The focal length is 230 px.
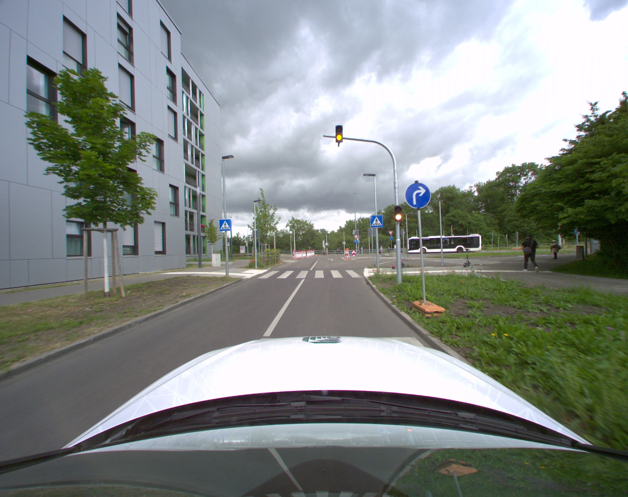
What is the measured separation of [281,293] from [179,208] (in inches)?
557

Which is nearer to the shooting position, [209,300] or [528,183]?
[209,300]

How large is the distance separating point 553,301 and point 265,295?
24.3 ft

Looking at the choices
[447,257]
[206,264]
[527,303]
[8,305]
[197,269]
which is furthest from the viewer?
[447,257]

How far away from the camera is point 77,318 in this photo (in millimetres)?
4948

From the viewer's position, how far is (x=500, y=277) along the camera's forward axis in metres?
8.64

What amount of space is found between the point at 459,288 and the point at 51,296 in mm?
11859

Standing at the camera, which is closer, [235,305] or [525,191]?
[235,305]

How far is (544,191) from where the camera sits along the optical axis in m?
9.67

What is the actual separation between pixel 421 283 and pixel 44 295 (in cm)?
1166

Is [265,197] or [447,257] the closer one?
[265,197]

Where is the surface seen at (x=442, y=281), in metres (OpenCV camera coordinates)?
(4.79, 1.30, 9.07)

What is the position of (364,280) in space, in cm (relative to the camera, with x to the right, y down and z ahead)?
(219, 155, 1114)

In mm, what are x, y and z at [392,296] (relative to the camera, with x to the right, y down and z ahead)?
(2186, 1423, 6921)

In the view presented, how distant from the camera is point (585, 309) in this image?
468 centimetres

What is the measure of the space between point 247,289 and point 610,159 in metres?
12.8

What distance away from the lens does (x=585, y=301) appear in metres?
5.05

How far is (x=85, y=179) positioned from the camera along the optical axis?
21.4 feet

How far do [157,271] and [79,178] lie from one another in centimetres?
1017

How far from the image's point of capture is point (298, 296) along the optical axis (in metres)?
7.63

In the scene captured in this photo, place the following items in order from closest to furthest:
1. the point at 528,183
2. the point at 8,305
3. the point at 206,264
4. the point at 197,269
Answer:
the point at 8,305 → the point at 528,183 → the point at 197,269 → the point at 206,264

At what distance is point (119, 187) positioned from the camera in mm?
6785

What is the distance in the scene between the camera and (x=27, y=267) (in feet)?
29.3
